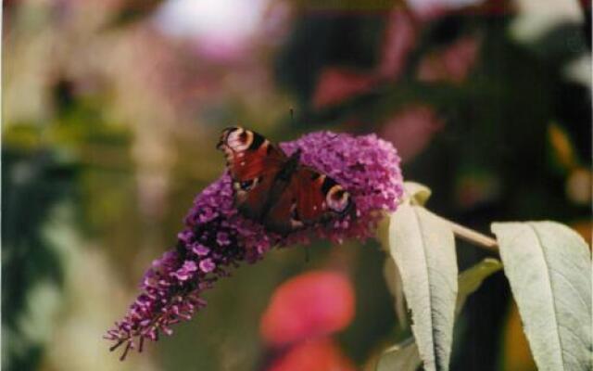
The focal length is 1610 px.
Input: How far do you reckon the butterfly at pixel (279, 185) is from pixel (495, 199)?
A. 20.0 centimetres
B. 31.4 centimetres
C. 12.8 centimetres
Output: B
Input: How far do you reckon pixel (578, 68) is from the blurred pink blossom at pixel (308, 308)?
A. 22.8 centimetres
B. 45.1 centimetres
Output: A
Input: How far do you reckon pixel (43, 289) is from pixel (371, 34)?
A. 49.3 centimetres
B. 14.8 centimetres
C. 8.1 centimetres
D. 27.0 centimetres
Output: D
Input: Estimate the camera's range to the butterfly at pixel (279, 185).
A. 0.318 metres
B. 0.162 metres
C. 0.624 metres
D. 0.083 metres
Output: C
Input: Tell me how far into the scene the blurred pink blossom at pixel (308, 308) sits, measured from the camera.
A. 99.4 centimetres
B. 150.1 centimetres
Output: A
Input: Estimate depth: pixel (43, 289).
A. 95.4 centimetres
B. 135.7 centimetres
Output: A
